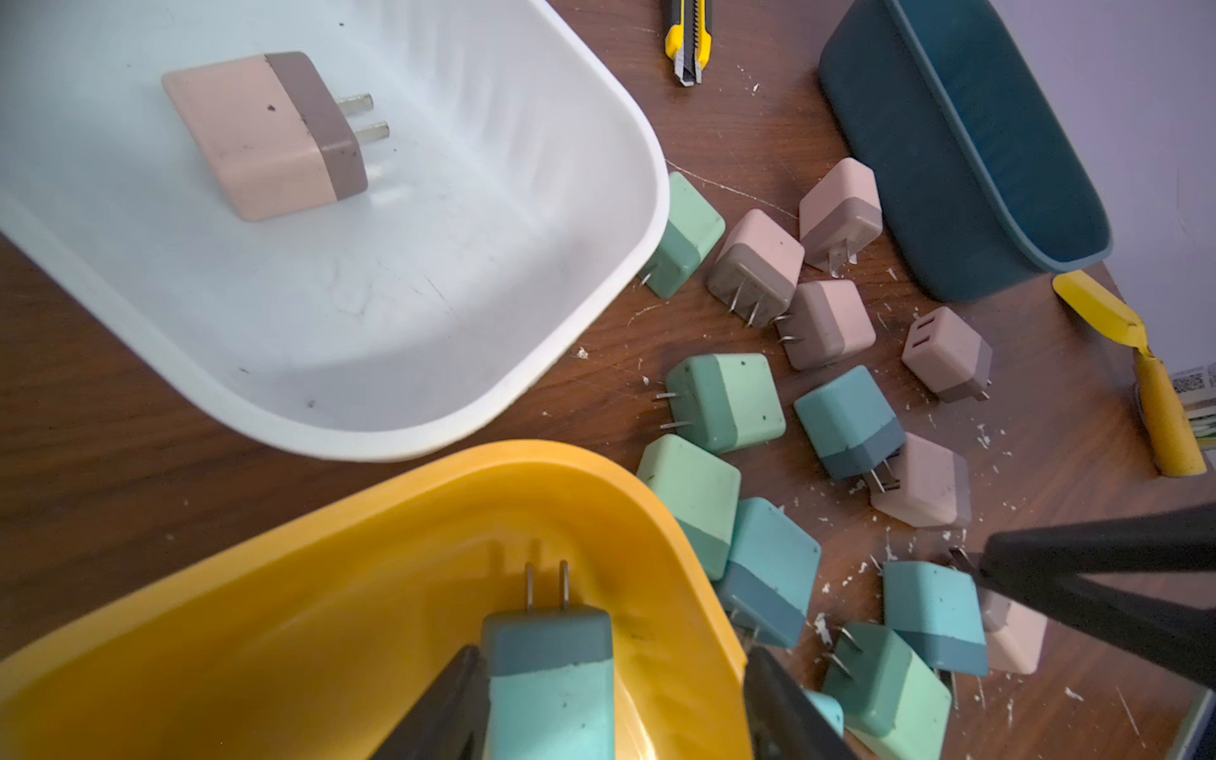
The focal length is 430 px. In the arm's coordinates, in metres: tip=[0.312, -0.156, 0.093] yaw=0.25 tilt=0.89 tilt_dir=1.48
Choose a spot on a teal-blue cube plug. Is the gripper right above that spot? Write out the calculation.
Teal-blue cube plug: at (550, 684)
Spot straight below the gripper: (555, 635)
Error right in the image ≈ -0.001 m
Error up in the image ≈ -0.013 m
Image right, in the arm's axes = (cos(yaw), sin(yaw)) = (cos(0.25), sin(0.25)) = (0.969, 0.247)
Image up, in the arm's axes = (-sin(yaw), cos(yaw)) = (-0.247, 0.969)
Move = error right * image right + error up * image up = -0.001 * (0.969, 0.247) + (-0.013) * (-0.247, 0.969) = (0.002, -0.013) m
Goal = tip + move = (0.312, -0.156) + (0.002, -0.013) = (0.314, -0.169) m
Distance to move = sqrt(0.002^2 + (-0.013)^2) = 0.013 m
Lined up (within 0.02 m)? 0.013 < 0.02, so yes
